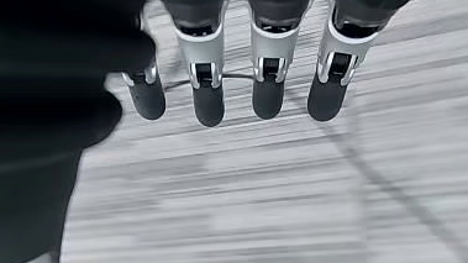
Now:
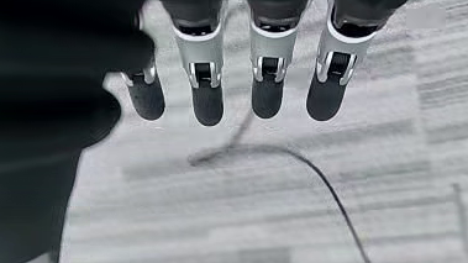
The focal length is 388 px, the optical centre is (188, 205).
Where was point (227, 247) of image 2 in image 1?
[123, 157]
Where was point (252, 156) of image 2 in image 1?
hidden
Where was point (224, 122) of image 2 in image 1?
hidden
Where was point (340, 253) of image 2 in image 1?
[221, 157]
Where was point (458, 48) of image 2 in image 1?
out of view
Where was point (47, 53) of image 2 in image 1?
on the gripper
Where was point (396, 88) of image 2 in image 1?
out of view
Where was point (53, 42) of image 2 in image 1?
on the gripper
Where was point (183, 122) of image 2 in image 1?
hidden
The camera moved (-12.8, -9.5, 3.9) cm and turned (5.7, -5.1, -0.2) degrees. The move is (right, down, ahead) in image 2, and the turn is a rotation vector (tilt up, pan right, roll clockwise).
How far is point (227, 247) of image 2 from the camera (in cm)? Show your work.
In image 1: (123, 157)
Lens distortion: small
With the camera's turn undone = (123, 157) rotated by (-5.7, 5.1, 0.2) degrees = (159, 196)
Shift in x = 159 - 227 = -68 px
Pixels from centre = 159 - 188 = -29 px
Depth = (focal length × move right - pixels from centre × move ahead) / shift = (388 × (-12.8) - (-29) × 3.9) / (-68) = (-4966.4 - (-113.1)) / (-68) = -4853.3 / (-68) = 71.4 cm
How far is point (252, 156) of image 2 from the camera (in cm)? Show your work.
In image 1: hidden, so can't triangulate
Estimated depth ≈ 72.9 cm
